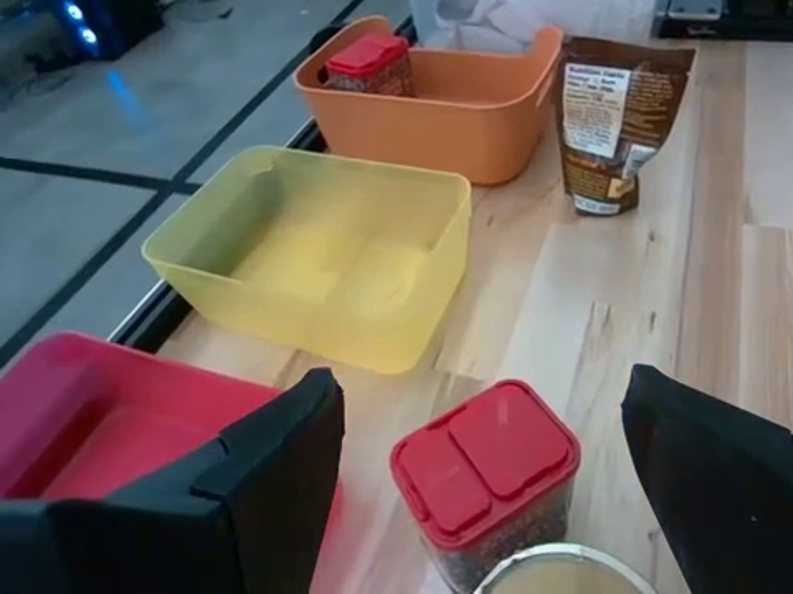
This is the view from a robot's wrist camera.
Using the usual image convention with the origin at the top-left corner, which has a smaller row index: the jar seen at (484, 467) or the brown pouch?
the brown pouch
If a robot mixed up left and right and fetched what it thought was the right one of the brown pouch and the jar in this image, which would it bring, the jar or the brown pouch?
the jar
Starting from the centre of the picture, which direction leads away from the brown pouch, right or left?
left
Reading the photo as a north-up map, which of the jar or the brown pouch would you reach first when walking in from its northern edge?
the brown pouch
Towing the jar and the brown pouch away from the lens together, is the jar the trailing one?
yes
